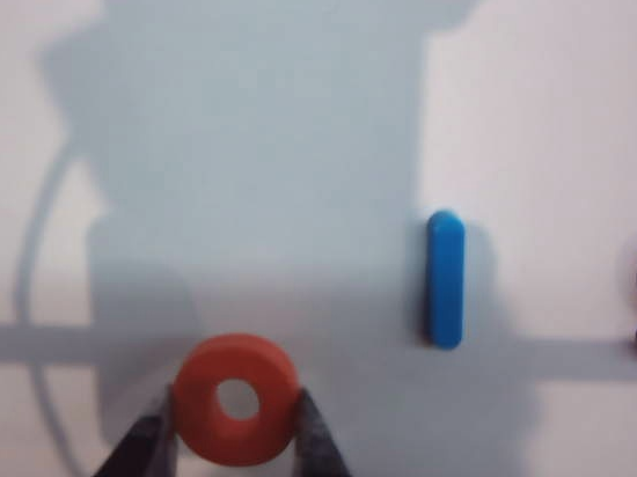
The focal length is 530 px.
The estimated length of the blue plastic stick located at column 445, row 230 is 3.3 centimetres.
